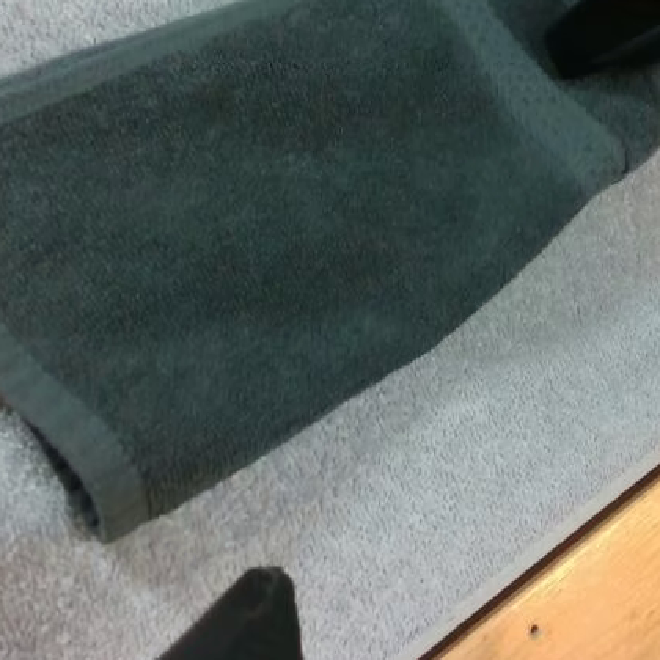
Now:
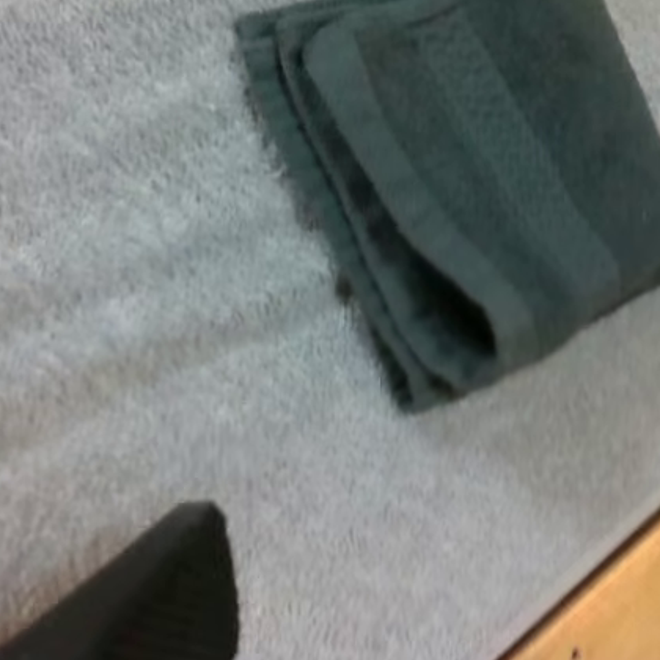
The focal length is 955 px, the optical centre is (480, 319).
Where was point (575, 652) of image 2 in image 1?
[534, 628]
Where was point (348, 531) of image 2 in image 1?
[319, 500]
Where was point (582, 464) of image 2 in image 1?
[547, 450]
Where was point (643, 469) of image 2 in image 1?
[607, 458]
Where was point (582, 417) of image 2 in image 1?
[549, 406]
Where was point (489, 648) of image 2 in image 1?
[450, 617]
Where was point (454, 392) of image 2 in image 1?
moved
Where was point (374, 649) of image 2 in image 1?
[340, 611]
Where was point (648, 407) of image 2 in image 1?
[613, 400]
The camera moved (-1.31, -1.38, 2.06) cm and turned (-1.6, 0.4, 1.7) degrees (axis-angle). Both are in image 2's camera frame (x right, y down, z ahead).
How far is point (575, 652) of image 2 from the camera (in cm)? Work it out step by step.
Match in image 1: (534, 628)
Lens distortion: small
With the camera's turn undone = (534, 628) rotated by (1.6, -0.4, -1.7) degrees = (536, 597)
Shift in y = 597 - 652 = -55 px
Pixels from centre = 597 - 319 = 278 px
Depth = (focal length * move down - pixels from centre * move ahead) / shift = (955 * (-1.38) - 278 * 2.06) / (-55) = (-1317.9 - 572.68) / (-55) = -1890.58 / (-55) = 34.4 cm
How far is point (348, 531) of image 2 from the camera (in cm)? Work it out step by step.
Match in image 1: (319, 500)
Lens distortion: small
With the camera's turn undone = (319, 500) rotated by (1.6, -0.4, -1.7) degrees = (318, 477)
Shift in y = 477 - 531 = -54 px
Pixels from centre = 477 - 319 = 158 px
Depth = (focal length * move down - pixels from centre * move ahead) / shift = (955 * (-1.38) - 158 * 2.06) / (-54) = (-1317.9 - 325.48) / (-54) = -1643.38 / (-54) = 30.4 cm
